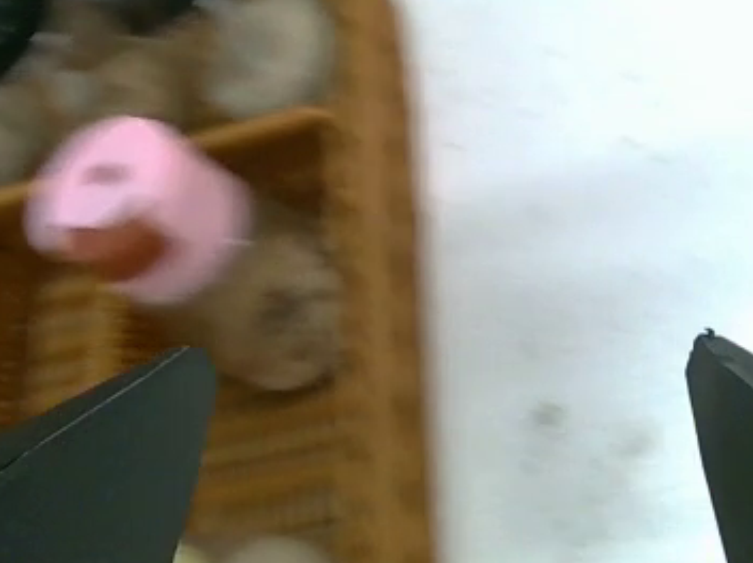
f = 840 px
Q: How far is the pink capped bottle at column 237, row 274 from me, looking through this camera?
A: 27.2cm.
